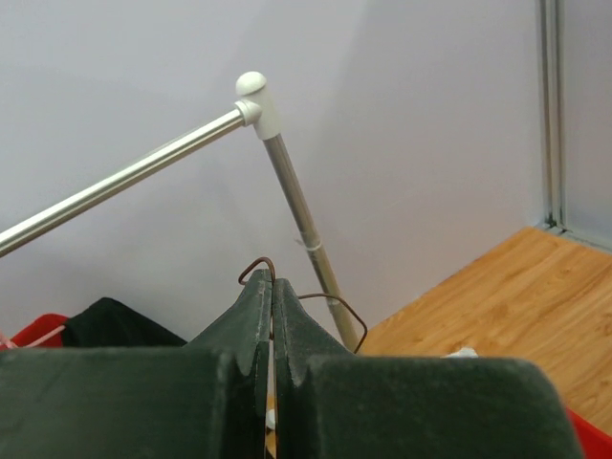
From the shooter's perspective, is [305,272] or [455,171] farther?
[455,171]

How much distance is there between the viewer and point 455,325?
800 millimetres

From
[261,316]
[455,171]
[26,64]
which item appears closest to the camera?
[261,316]

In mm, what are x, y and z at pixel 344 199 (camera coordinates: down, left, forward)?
(-52, -65, 723)

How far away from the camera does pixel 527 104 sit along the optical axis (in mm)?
849

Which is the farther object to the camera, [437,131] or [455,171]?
[455,171]

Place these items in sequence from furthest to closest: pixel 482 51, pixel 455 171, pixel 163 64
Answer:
pixel 455 171, pixel 482 51, pixel 163 64

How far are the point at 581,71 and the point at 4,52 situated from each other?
3.005 feet

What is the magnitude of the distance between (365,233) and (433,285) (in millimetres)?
235

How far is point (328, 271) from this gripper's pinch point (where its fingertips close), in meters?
0.39

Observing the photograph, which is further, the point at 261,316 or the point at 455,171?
the point at 455,171

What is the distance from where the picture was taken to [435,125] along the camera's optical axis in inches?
29.98

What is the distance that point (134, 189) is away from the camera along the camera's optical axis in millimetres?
555

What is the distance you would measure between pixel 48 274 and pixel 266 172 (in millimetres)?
342

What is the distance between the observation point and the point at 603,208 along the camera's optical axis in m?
0.89

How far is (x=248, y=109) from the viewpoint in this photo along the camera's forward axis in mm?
389

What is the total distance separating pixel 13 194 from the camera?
0.49 metres

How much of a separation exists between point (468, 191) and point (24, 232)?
0.77 meters

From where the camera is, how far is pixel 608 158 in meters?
0.83

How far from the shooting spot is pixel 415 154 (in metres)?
0.76

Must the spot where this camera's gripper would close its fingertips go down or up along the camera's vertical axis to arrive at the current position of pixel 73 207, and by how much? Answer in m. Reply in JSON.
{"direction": "up", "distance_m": 0.039}

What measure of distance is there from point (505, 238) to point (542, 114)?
0.888ft

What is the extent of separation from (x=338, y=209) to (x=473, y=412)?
0.69m

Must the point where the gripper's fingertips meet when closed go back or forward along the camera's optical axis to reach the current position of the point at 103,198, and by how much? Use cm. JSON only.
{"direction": "forward", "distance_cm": 19.7}

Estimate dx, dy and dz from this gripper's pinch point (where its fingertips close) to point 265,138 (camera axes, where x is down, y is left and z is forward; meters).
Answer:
(-0.112, 0.030, 0.266)

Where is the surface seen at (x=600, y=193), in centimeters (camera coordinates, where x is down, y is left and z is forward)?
(-7.3, -59.5, 87.8)

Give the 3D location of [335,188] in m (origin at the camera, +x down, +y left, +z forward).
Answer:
(-0.069, -0.048, 0.708)
